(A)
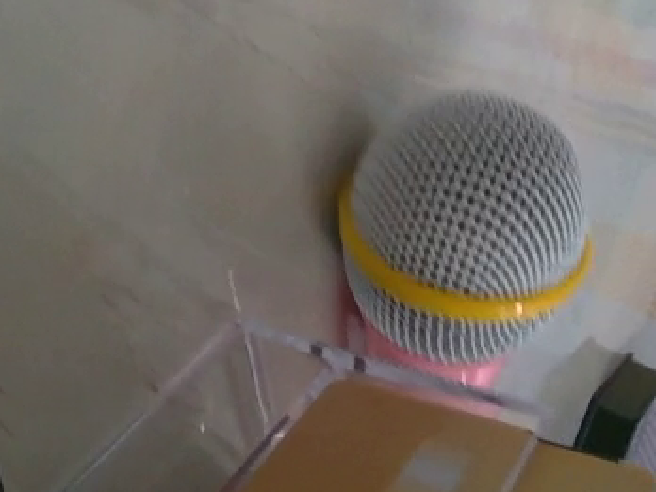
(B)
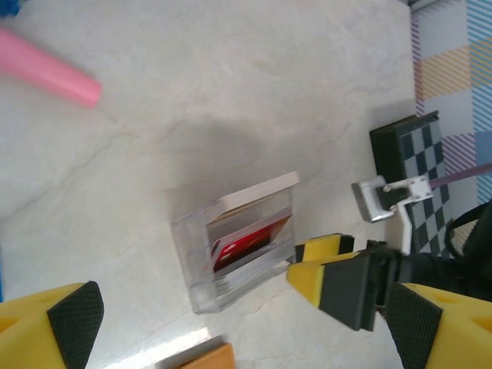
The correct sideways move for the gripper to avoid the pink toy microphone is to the right.
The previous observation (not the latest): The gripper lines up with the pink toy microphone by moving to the right.
